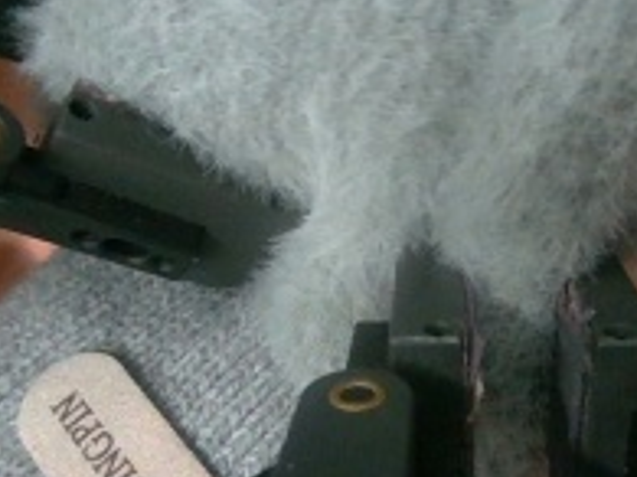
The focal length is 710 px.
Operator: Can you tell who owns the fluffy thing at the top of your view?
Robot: No, I can't tell from the photo.
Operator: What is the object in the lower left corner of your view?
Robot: It is a pale beige tag with a rounded end and dark printed lettering.
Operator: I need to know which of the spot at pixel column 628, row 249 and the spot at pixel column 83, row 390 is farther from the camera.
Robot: The spot at pixel column 83, row 390
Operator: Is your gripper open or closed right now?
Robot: At least partly open.
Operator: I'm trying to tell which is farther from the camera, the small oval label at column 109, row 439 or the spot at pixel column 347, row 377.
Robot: The small oval label at column 109, row 439
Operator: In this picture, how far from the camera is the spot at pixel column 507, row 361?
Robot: 8.7 centimetres
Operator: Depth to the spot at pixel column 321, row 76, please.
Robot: 9.9 centimetres
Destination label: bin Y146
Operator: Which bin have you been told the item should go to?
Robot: Bin Y146.
